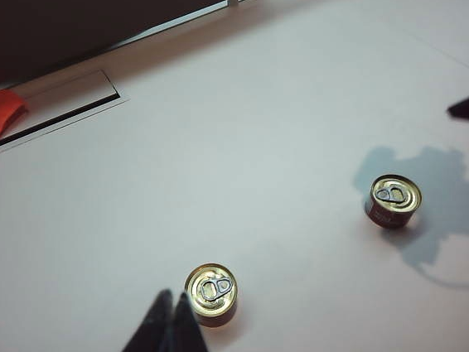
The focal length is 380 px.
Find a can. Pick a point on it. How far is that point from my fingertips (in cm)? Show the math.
Where the fingertips would meet: pixel (174, 306), depth ≈ 9.5 cm
Can: pixel (210, 283), depth ≈ 35.5 cm
Forward = object depth - fingertip depth = 35.5 - 9.5 = 26.0 cm
Right of the fingertips ≈ 0.8 cm
Down from the fingertips ≈ 8.2 cm
Total distance = √(forward² + right² + down²) = √(26.0² + 0.8² + 8.2²) = 27.3 cm
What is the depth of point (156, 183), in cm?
52.6
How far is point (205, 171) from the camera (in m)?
0.534
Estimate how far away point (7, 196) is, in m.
0.531
